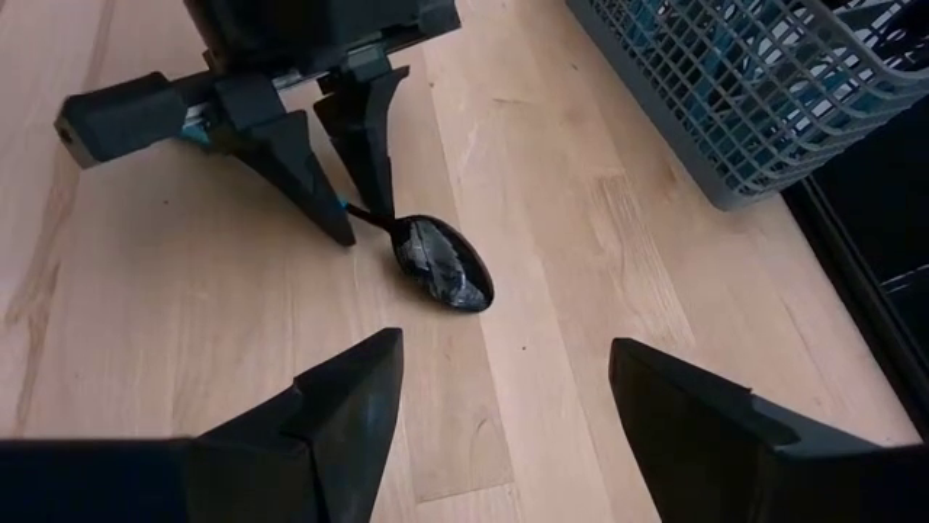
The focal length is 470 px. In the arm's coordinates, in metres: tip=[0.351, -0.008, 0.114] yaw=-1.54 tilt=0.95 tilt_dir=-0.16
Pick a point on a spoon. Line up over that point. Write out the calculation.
Spoon: at (437, 256)
Spot straight below the gripper: (421, 446)
Error right in the image ≈ 0.000 m
Error up in the image ≈ 0.089 m
Image right, in the arm's axes = (cos(yaw), sin(yaw)) = (cos(-1.54), sin(-1.54)) = (0.031, -1.000)
Image up, in the arm's axes = (-sin(yaw), cos(yaw)) = (1.000, 0.031)
Move = error right * image right + error up * image up = 0.000 * (0.031, -1.000) + 0.089 * (1.000, 0.031) = (0.089, 0.003) m
New position = tip + move = (0.351, -0.008) + (0.089, 0.003) = (0.440, -0.005) m
Distance to move = sqrt(0.089^2 + 0.003^2) = 0.089 m
Lined up to begin with (within 0.02 m)? 0.089 >= 0.02, so no
